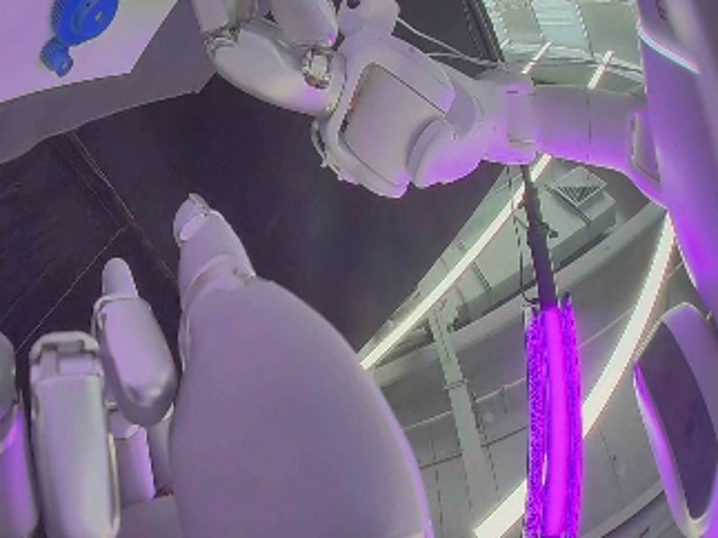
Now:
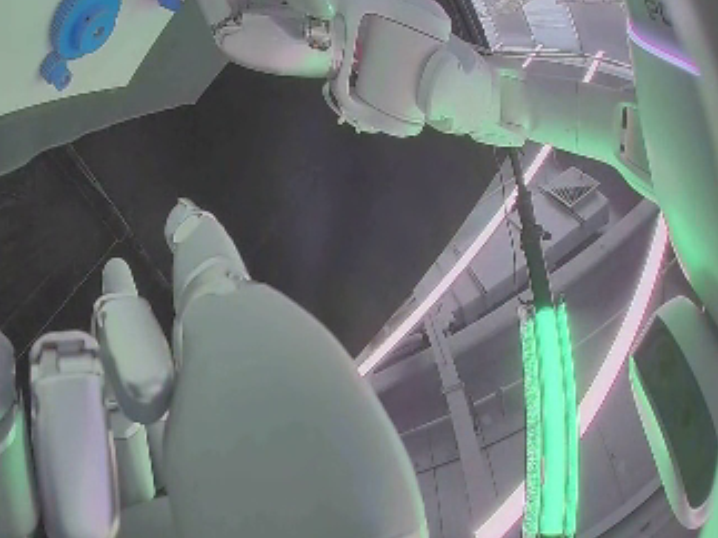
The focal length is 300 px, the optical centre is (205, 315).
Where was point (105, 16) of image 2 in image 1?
[107, 1]
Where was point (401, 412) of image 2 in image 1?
[402, 407]
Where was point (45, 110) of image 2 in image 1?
[47, 96]
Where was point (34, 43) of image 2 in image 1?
[35, 29]
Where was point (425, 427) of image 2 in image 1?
[427, 423]
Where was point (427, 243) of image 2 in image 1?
[432, 238]
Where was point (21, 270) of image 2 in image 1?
[23, 258]
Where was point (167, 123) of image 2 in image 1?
[172, 112]
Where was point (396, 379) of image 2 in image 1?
[398, 373]
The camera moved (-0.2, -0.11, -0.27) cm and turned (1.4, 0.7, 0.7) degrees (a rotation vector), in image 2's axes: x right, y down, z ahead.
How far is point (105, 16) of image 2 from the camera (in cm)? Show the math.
In image 1: (107, 1)
Lens distortion: too large to triangulate
Depth by eye ≈ 18.0 cm
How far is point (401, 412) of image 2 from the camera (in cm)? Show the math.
In image 1: (402, 407)
Lens distortion: too large to triangulate
Depth by eye ≈ 248.2 cm
